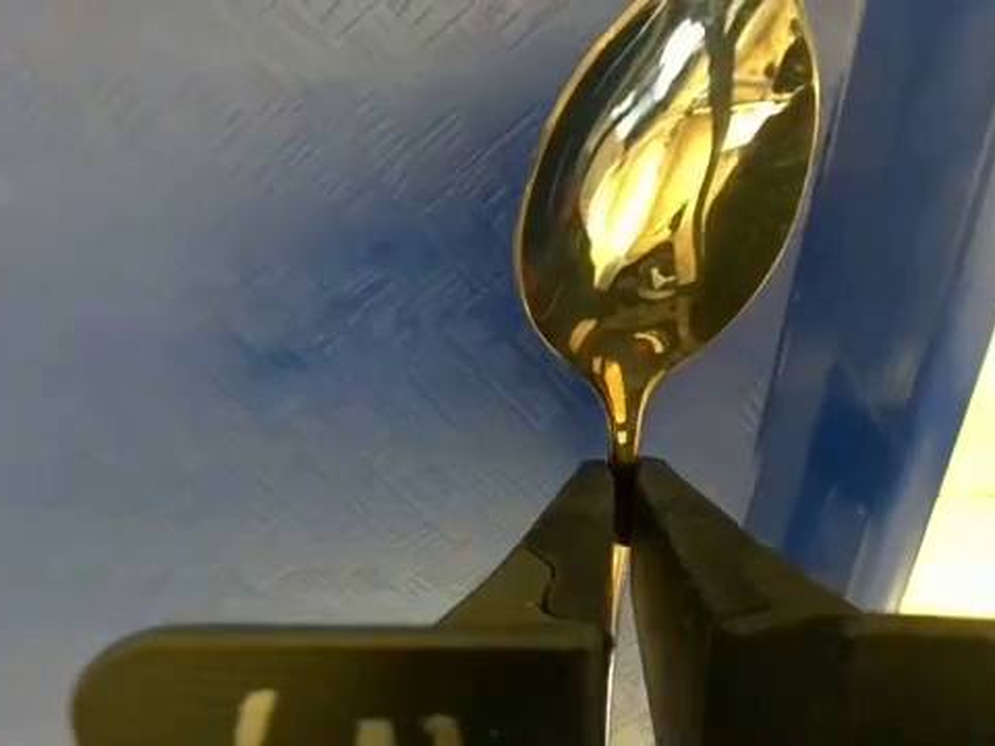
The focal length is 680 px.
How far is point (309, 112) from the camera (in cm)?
9.3
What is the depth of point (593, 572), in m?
0.069
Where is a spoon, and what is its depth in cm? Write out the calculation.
Pixel: (670, 175)
Opposite edges: (541, 150), (763, 283)
Span in pixels = √((763 - 541)² + (283 - 150)²) = 259 px
Real span ≈ 3.5 cm
Distance = focal length × real span / span in pixels = 680 × 3.5 / 259 = 9.2 cm
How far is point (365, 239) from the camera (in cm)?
10.1
